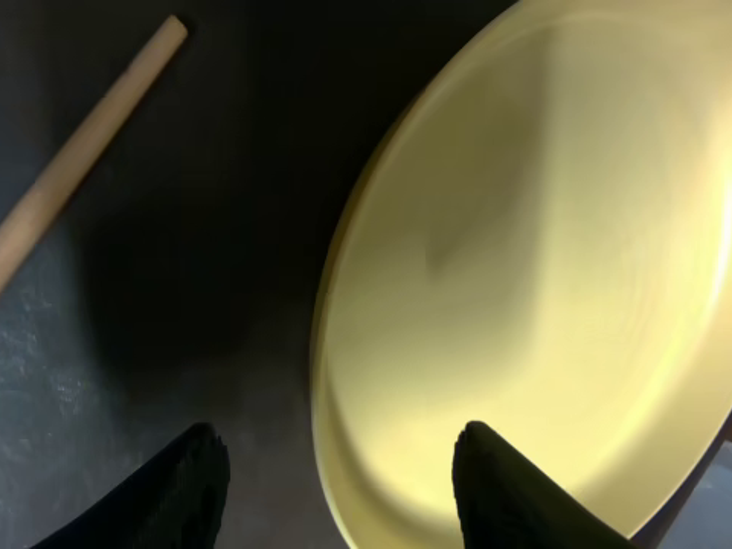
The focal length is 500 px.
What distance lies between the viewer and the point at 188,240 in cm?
10.1

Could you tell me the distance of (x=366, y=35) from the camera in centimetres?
10.8

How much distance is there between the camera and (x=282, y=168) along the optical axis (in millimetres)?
107

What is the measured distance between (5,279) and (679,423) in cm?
22.8

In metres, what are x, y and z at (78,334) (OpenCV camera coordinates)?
(-0.058, 0.012, 0.096)

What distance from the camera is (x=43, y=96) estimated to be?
0.08m

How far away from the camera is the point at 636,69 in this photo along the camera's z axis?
14.6cm

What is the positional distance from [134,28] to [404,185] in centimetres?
6.6

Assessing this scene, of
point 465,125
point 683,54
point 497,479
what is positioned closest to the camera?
point 497,479

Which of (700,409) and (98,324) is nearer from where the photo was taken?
(98,324)

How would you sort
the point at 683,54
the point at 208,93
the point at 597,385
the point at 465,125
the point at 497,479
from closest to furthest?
the point at 497,479 → the point at 208,93 → the point at 465,125 → the point at 683,54 → the point at 597,385

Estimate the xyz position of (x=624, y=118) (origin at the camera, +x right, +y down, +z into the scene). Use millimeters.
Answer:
(76, -46, 151)

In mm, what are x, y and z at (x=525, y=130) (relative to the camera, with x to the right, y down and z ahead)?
(42, -38, 134)

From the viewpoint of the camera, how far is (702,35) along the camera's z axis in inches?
5.85

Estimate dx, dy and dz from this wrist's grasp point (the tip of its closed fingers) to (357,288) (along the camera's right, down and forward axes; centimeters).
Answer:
(0.5, -3.0, 2.8)

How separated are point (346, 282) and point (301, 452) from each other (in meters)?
0.05

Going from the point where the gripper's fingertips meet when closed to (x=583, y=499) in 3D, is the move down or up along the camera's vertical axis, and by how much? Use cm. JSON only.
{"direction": "down", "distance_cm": 5.3}

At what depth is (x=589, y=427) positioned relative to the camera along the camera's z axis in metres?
0.19

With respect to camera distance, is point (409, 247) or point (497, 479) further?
point (409, 247)

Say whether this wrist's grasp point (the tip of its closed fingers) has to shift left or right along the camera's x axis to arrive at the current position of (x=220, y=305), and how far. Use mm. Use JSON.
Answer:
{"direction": "left", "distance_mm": 25}

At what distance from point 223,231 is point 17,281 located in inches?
1.57

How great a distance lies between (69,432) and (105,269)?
0.121 ft

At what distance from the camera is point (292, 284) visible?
0.12 metres

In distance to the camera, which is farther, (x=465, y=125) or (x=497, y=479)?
(x=465, y=125)

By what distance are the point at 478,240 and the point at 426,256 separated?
0.056 feet

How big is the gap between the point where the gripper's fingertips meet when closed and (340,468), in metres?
0.04

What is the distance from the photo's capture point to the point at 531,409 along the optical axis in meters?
0.17
